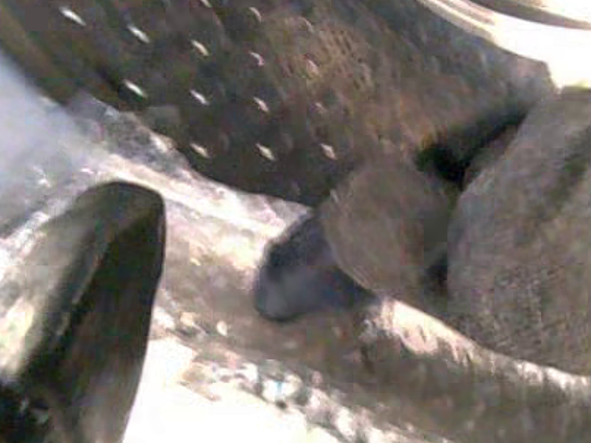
Measured in 3D, the distance from the point at [145, 231] to the point at [16, 332] is 2.7 centimetres.
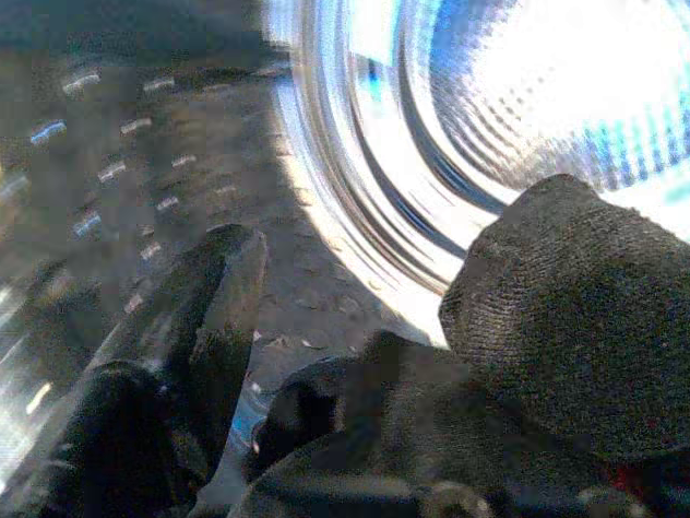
Measured in 3D, the distance from the point at [568, 214] to the point at [319, 342] is 35.9 centimetres.
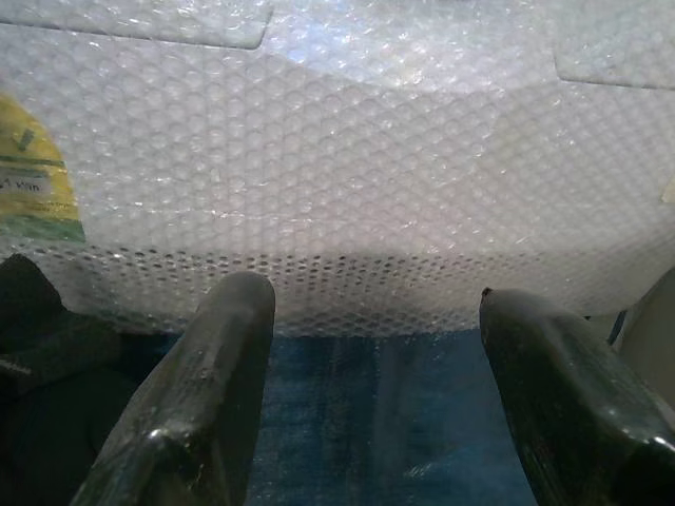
Measured in 3D, the distance from the point at [492, 18] to the point at [306, 268] is 14.8 centimetres.
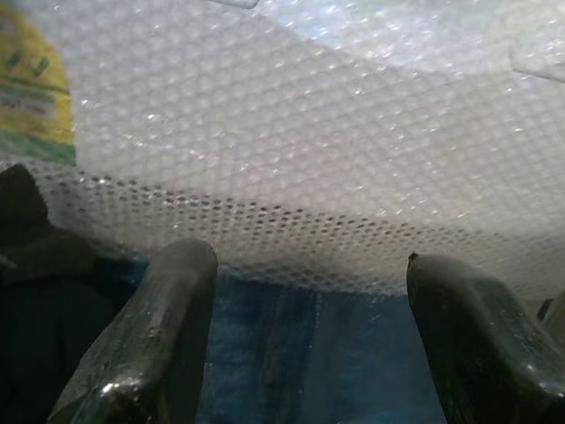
Measured in 3D, the distance from the point at [521, 314] to the point at [261, 242] is 19.8 centimetres.
